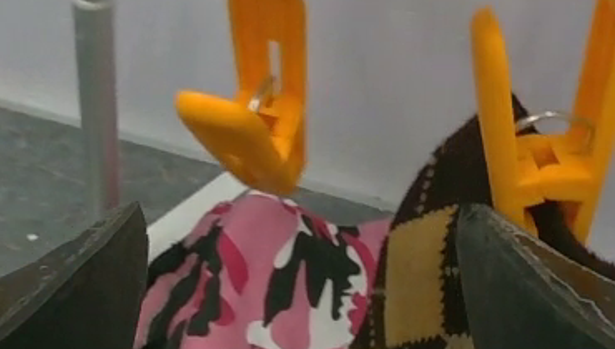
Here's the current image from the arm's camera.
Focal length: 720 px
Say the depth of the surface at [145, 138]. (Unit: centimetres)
72.8 centimetres
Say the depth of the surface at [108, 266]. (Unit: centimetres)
11.9 centimetres
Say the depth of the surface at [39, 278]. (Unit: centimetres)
10.2 centimetres
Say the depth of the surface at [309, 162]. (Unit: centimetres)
70.7 centimetres
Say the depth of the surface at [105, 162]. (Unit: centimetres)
47.4 centimetres
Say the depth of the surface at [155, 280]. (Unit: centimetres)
56.1 centimetres
